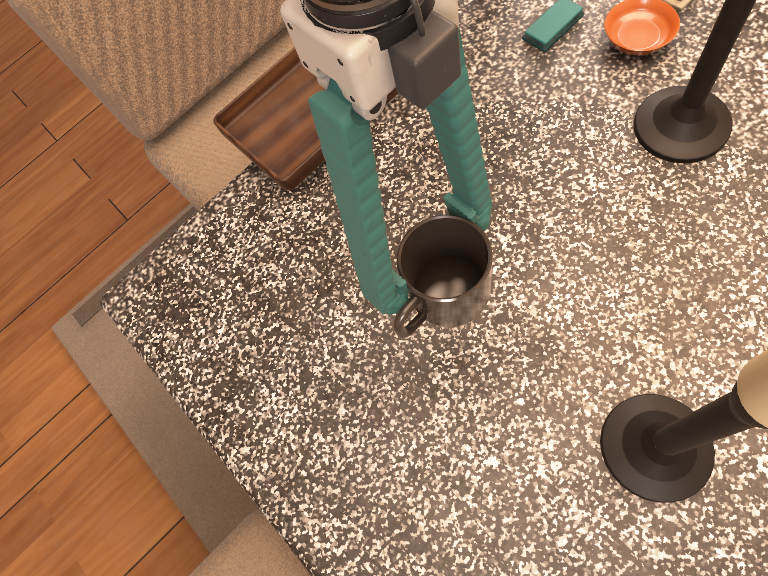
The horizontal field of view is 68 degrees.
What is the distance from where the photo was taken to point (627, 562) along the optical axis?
644 millimetres

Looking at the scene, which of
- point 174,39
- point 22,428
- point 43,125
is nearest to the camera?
point 174,39

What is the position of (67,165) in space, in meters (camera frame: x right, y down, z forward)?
(-1.157, -0.448, 2.066)

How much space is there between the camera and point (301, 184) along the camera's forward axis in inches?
36.17

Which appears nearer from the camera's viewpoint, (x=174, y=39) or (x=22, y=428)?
(x=174, y=39)

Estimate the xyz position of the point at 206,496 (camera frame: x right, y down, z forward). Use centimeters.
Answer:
(-47.4, 55.7, 151.0)

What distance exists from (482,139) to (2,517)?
1.69 meters

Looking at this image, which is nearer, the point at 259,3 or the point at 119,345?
the point at 259,3

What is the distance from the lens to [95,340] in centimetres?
175.2

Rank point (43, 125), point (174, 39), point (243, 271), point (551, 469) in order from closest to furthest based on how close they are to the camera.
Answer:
point (551, 469)
point (243, 271)
point (174, 39)
point (43, 125)

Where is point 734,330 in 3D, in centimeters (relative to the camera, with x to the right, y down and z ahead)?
(44.4, 5.4, 71.5)

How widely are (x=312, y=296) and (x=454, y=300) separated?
35.9cm

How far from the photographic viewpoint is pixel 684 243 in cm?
76.9

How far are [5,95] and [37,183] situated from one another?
0.51 metres

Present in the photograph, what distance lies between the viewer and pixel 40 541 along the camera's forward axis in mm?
1561

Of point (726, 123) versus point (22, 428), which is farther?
point (22, 428)

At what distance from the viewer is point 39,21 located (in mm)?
1002

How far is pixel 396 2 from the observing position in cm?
26.4

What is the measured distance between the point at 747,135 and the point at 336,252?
618 mm

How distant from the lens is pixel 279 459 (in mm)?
759

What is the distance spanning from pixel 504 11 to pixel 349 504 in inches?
32.88

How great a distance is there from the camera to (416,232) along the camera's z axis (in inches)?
22.25

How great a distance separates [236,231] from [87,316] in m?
1.14
